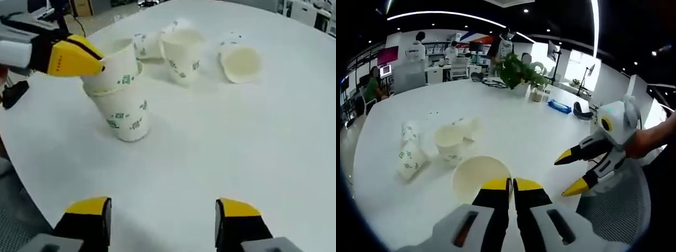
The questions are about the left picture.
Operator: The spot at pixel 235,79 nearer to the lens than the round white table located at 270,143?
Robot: No.
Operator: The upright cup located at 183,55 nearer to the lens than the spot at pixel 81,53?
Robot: No.
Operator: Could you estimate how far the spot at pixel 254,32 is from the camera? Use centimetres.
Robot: 48.0 centimetres.
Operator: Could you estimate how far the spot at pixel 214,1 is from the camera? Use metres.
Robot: 0.836 metres.
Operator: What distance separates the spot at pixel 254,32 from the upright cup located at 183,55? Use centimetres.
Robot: 41.0 centimetres.
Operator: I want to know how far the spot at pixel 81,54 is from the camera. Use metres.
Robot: 0.135 metres.
